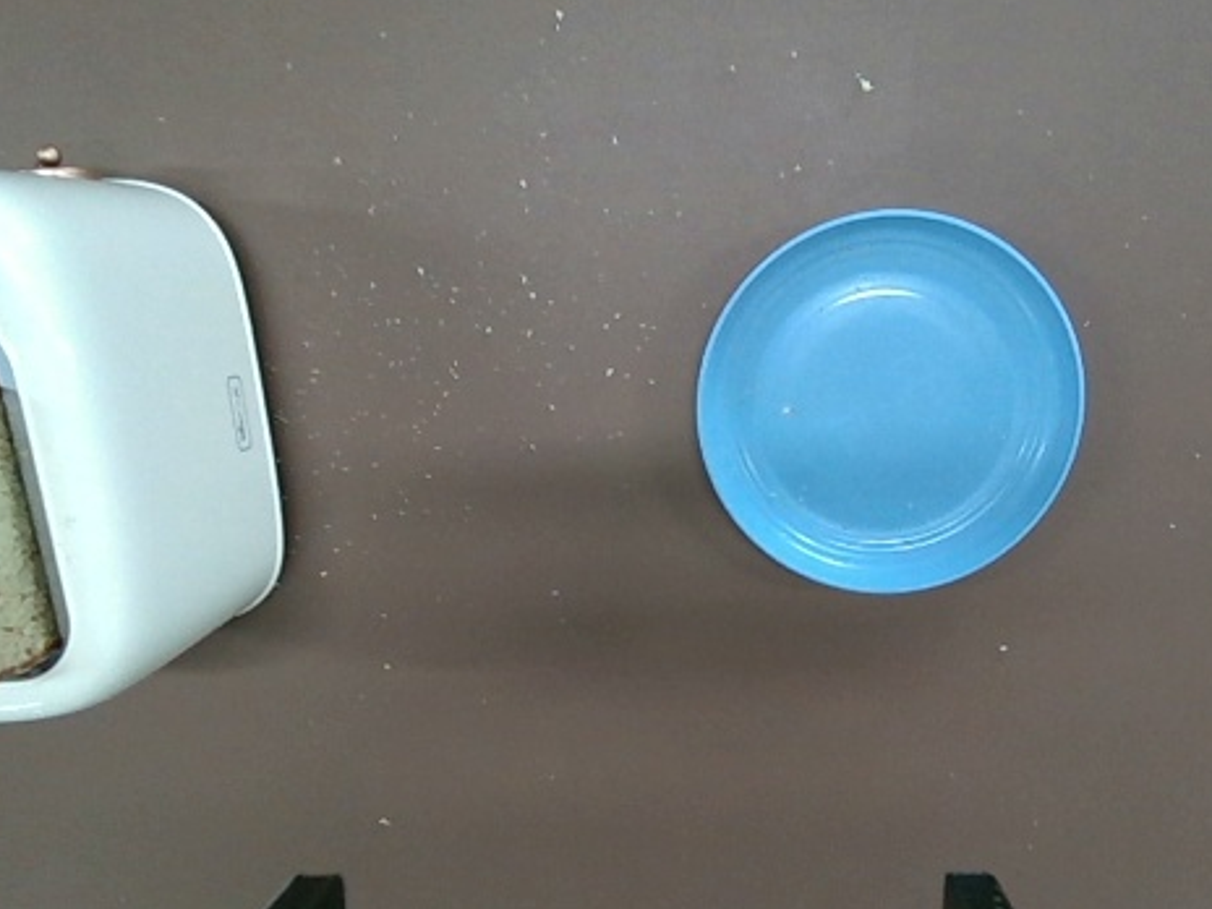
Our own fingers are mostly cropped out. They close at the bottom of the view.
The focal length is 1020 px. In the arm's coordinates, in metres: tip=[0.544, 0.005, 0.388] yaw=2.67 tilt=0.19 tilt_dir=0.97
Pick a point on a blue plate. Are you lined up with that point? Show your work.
Blue plate: at (892, 390)
Spot straight below the gripper: (708, 437)
Error right in the image ≈ 0.096 m
Error up in the image ≈ 0.020 m
Image right, in the arm's axes = (cos(yaw), sin(yaw)) = (cos(2.67), sin(2.67)) = (-0.891, 0.454)
Image up, in the arm's axes = (-sin(yaw), cos(yaw)) = (-0.454, -0.891)
Move = error right × image right + error up × image up = 0.096 × (-0.891, 0.454) + 0.020 × (-0.454, -0.891) = (-0.095, 0.026) m
New position = tip + move = (0.544, 0.005) + (-0.095, 0.026) = (0.449, 0.031) m
Length of the move = √((-0.095)² + 0.026²) = 0.098 m
Lined up (within 0.02 m)? 0.098 ≥ 0.02, so no
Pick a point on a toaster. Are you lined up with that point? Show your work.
Toaster: at (79, 286)
Spot straight below the gripper: (708, 437)
Error right in the image ≈ -0.240 m
Error up in the image ≈ 0.086 m
Image right, in the arm's axes = (cos(yaw), sin(yaw)) = (cos(2.67), sin(2.67)) = (-0.891, 0.454)
Image up, in the arm's axes = (-sin(yaw), cos(yaw)) = (-0.454, -0.891)
Move = error right × image right + error up × image up = -0.240 × (-0.891, 0.454) + 0.086 × (-0.454, -0.891) = (0.175, -0.186) m
New position = tip + move = (0.544, 0.005) + (0.175, -0.186) = (0.719, -0.181) m
Length of the move = √(0.175² + (-0.186)²) = 0.255 m
Lined up (within 0.02 m)? 0.255 ≥ 0.02, so no
